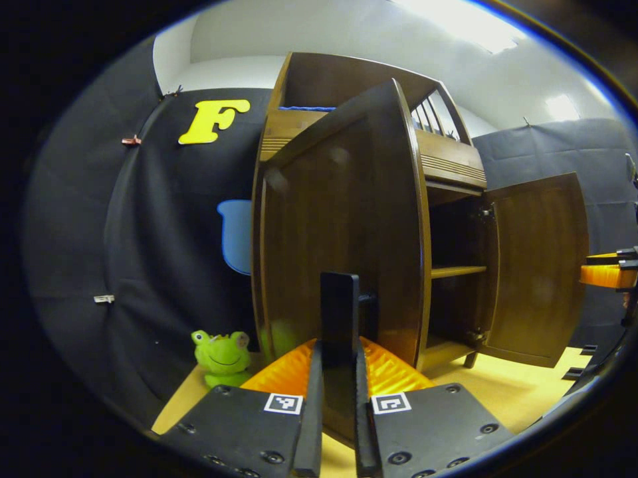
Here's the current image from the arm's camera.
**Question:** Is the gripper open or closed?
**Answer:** The gripper looks closed or nearly closed, with its jaws close together.

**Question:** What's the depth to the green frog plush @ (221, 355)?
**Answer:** 15.3 inches.

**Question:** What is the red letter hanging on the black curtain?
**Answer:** The letter is yellow, and it's an F.

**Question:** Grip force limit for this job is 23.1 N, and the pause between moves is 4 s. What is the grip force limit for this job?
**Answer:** 23.1 N

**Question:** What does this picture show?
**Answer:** A wide-angle gripper view of a brown wooden cabinet with its doors open, surrounded by black curtains and a few colourful items.

